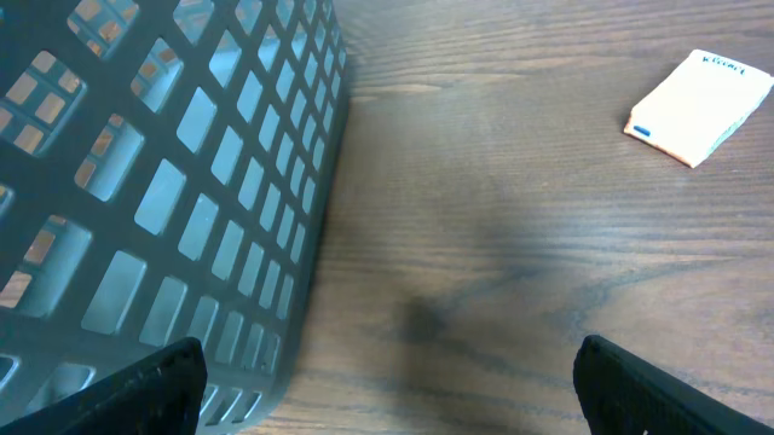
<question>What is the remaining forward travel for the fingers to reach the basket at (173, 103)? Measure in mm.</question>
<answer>70 millimeters.</answer>
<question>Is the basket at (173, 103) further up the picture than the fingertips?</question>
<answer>Yep.</answer>
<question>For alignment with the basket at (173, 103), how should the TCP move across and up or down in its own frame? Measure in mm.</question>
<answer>Left 75 millimeters; up 48 millimeters.</answer>
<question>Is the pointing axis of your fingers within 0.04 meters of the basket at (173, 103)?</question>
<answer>Nope.</answer>
